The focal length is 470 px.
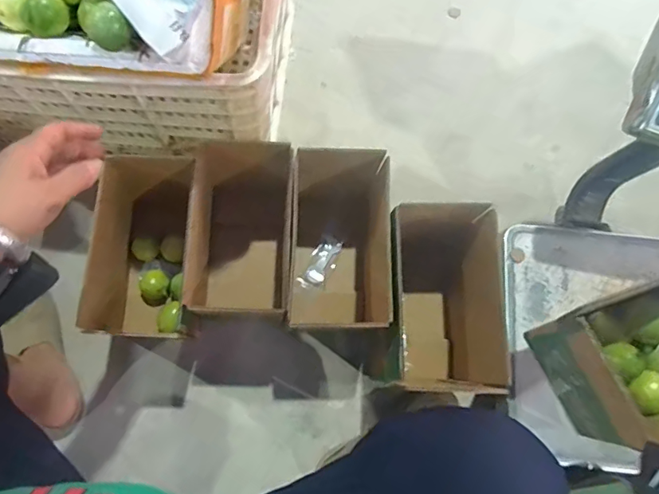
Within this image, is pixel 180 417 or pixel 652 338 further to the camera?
pixel 180 417

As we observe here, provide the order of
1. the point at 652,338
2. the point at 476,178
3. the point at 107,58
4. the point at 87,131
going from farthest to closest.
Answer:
the point at 476,178 → the point at 652,338 → the point at 107,58 → the point at 87,131

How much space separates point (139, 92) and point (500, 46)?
2.273ft

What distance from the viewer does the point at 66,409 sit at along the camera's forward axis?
26.71 inches

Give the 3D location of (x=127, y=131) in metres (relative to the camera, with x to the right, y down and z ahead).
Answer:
(-0.306, -0.174, 0.680)

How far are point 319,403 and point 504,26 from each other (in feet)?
2.54

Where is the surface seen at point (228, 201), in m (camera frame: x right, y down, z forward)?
(-0.167, -0.073, 0.758)

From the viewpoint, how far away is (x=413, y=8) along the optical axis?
95.5cm

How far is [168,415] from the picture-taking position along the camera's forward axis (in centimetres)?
72.4

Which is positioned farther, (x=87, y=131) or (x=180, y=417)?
(x=180, y=417)

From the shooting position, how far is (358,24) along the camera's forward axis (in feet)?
3.07

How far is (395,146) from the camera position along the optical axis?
873mm

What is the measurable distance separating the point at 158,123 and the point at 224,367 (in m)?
0.40

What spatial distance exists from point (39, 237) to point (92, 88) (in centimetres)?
34.0

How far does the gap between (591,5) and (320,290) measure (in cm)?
77.4

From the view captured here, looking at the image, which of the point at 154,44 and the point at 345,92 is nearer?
the point at 154,44

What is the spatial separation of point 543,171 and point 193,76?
0.64m

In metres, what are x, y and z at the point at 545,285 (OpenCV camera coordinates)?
(0.309, 0.056, 0.735)

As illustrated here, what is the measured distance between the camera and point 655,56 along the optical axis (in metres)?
0.55

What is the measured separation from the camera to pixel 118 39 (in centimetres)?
47.1

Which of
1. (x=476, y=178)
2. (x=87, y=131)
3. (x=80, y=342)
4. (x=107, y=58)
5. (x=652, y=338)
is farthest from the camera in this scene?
(x=476, y=178)

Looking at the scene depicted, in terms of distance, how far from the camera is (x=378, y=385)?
0.78 metres

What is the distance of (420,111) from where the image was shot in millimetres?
894
